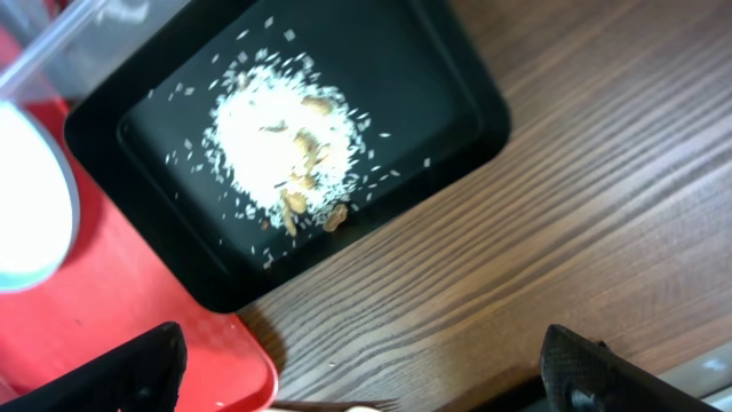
(1) I'm aiming for the red tray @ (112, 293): left or right from here? Reply in plain English.
Solution: My answer: left.
(2) Measured only along the gripper's pointing direction, how far away from the fingertips is the red tray? Roughly is fine. Reply in plain English.
Solution: Roughly 20 centimeters.
